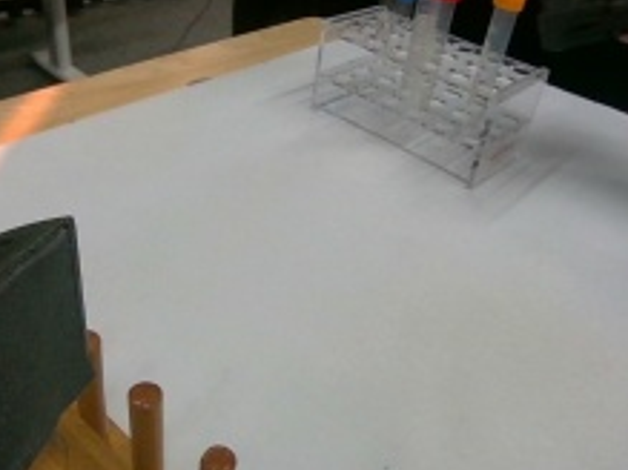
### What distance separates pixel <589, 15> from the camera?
38.2cm

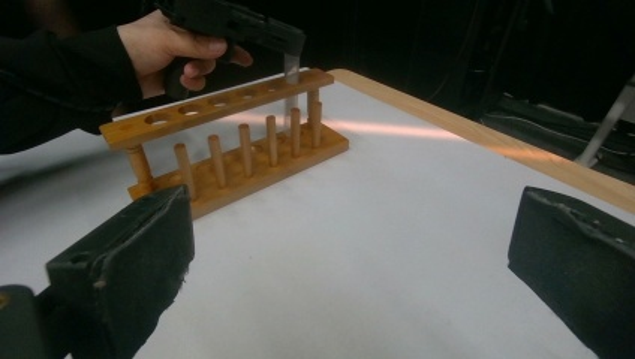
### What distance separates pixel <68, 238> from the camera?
28.8cm

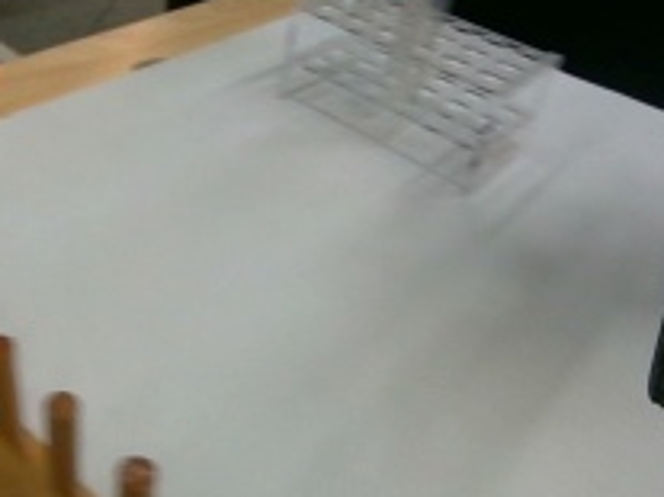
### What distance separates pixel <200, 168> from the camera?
41.3cm

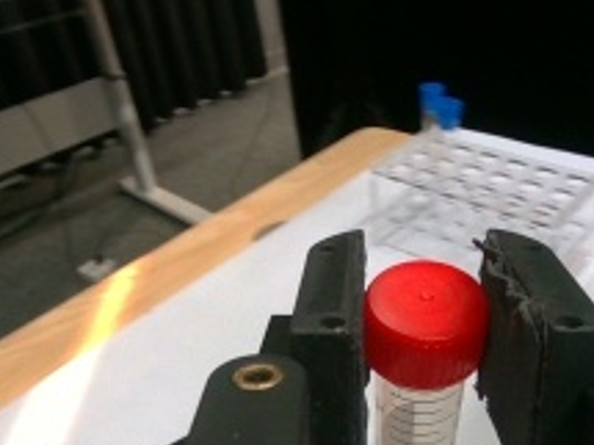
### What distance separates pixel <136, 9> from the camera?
230.8cm

